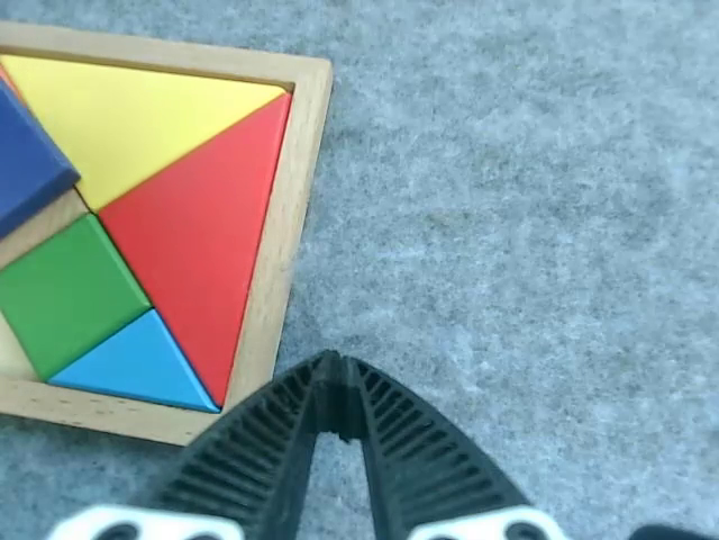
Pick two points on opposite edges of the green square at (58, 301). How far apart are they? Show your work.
True span ~ 3.4 cm
Opposite edges: (14, 332), (121, 258)
Apparent span = sqrt((121 - 14)**2 + (332 - 258)**2) = 130 px
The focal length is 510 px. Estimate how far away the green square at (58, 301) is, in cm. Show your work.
Distance = focal length * true span / apparent span = 510 * 3.4 / 130 = 13.3 cm
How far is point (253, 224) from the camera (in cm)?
14.5
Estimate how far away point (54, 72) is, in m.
0.16
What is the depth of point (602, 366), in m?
0.14
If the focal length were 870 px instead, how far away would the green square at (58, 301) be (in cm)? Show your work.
Distance = focal length * true span / apparent span = 870 * 3.4 / 130 = 22.8 cm
